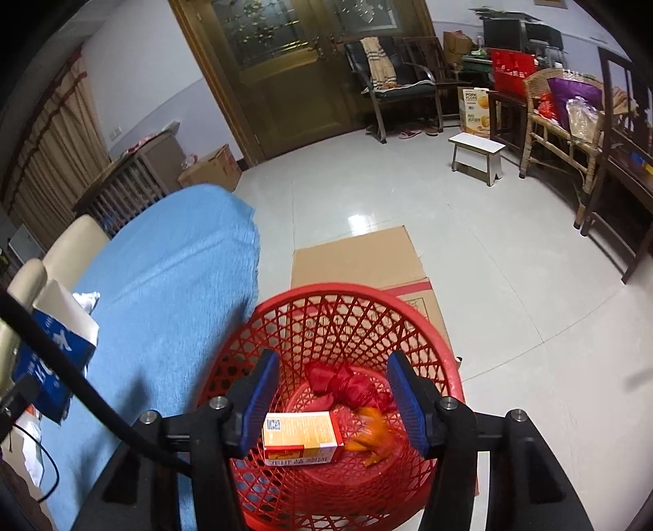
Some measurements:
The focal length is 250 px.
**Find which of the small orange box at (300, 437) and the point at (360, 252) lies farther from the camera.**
point at (360, 252)

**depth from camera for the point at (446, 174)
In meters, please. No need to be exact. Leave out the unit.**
1.29

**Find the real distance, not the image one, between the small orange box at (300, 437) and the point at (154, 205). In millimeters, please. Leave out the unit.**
710

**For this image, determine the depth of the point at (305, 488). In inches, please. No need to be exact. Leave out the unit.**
8

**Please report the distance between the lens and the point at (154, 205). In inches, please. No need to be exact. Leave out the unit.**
22

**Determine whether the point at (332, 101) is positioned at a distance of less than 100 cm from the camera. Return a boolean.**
false

